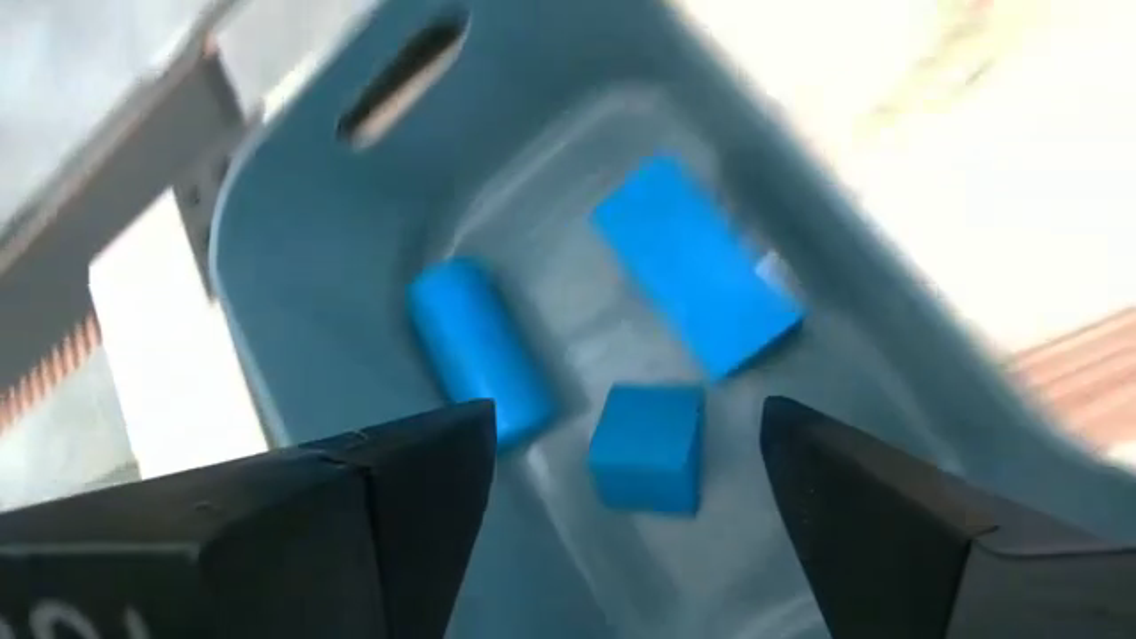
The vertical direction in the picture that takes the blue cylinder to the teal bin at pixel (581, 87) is up.
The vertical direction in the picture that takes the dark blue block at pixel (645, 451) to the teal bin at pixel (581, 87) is up.
